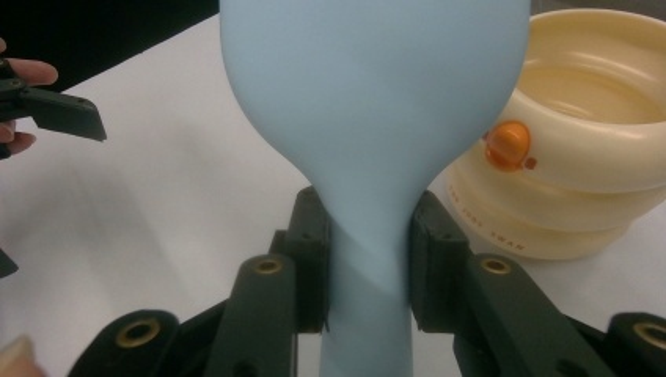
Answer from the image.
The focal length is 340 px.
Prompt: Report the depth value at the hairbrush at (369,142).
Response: It's 0.080 meters away.

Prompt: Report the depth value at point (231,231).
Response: It's 0.236 meters away.

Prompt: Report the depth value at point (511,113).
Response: It's 0.138 meters away.

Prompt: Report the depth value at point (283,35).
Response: It's 0.071 meters away.

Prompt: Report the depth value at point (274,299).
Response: It's 0.060 meters away.

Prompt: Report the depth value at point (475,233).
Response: It's 0.209 meters away.

